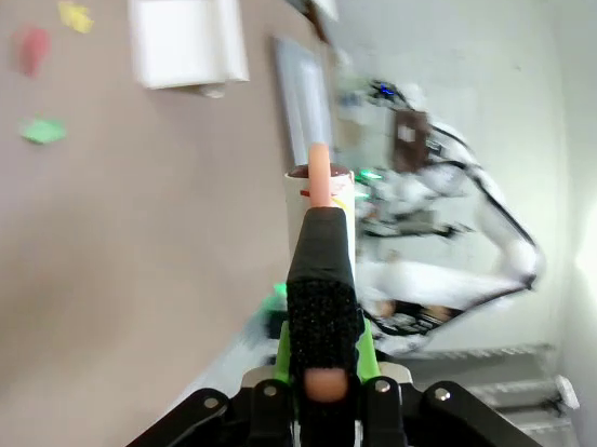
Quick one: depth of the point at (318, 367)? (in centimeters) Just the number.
10.3

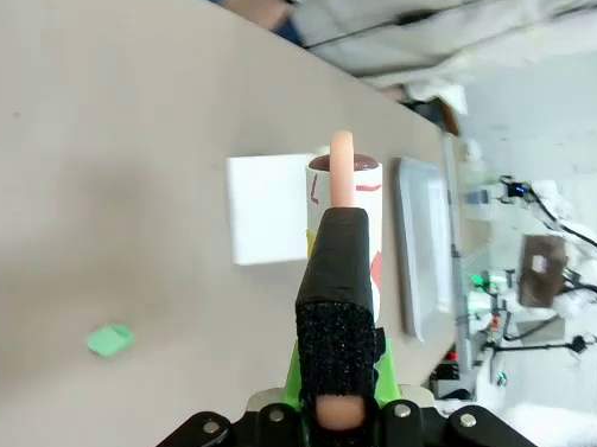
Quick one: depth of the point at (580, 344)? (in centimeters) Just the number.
209.1

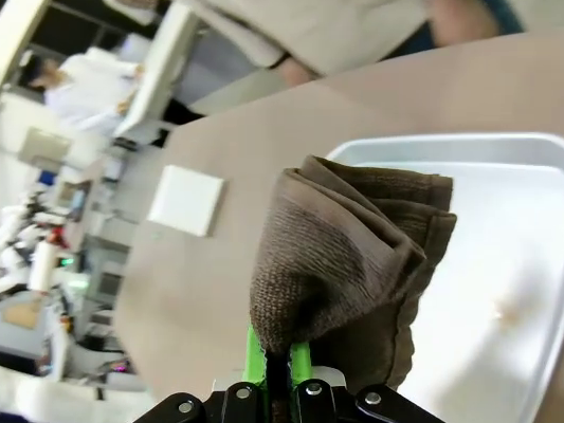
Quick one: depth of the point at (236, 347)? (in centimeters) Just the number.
50.2

